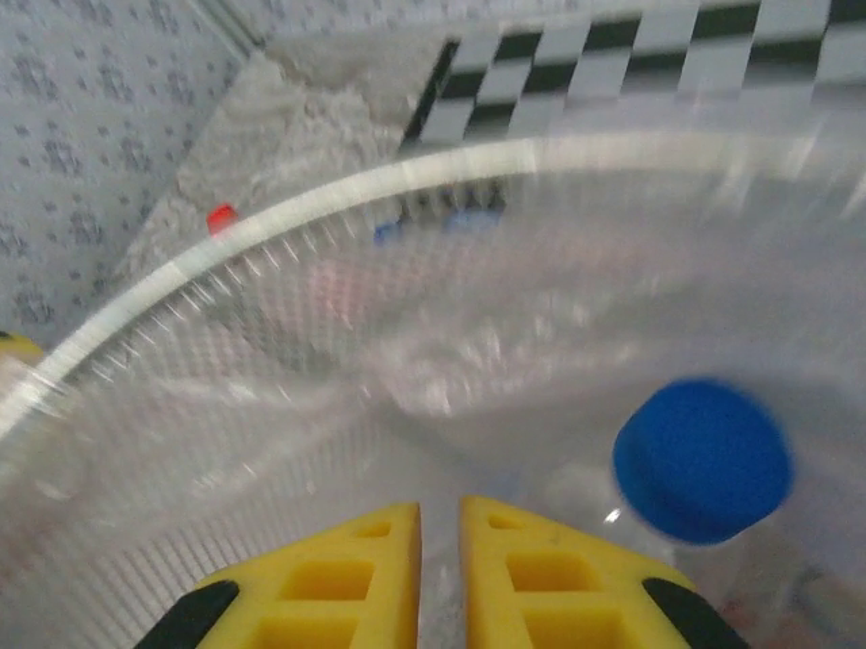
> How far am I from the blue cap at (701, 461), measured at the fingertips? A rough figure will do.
52mm
